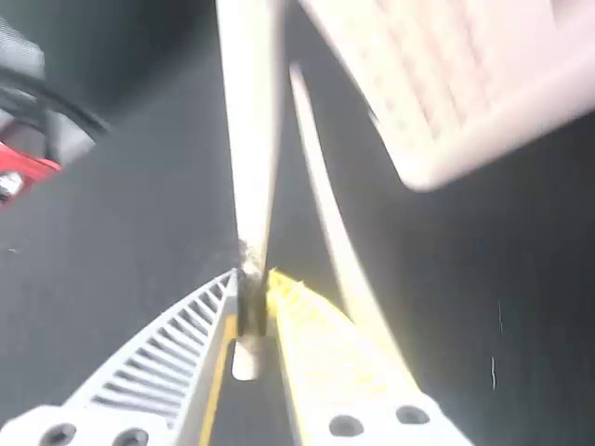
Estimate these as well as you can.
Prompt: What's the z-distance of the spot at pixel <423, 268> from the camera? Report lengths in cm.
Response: roughly 26.9cm

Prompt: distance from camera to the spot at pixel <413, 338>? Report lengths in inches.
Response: roughly 10.0in

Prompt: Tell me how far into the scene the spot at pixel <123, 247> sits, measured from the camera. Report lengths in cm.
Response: roughly 42.4cm

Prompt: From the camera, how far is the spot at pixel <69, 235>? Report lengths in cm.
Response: roughly 48.0cm

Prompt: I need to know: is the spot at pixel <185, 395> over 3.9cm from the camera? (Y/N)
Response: Y

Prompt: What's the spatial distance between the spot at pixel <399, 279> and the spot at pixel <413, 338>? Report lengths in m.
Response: roughly 0.038m

